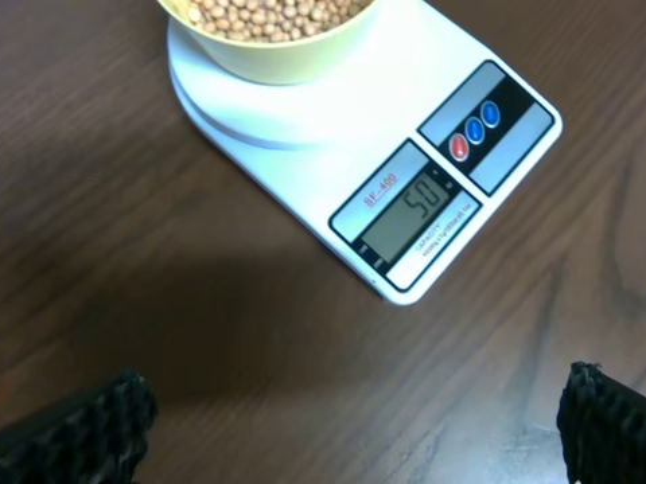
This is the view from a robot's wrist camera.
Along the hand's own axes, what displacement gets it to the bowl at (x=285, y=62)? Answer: left by 3.5 cm, up by 5.8 cm, forward by 15.5 cm
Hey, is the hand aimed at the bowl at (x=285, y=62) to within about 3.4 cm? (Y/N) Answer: N
